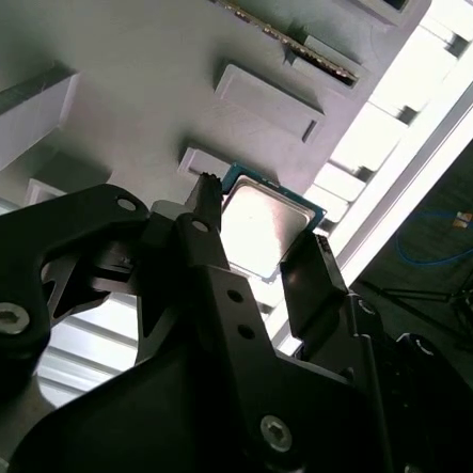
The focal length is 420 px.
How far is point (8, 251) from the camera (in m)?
0.077
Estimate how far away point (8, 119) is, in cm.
16.1
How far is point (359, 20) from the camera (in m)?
0.204
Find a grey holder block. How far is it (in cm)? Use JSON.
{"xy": [240, 88], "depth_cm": 21.3}
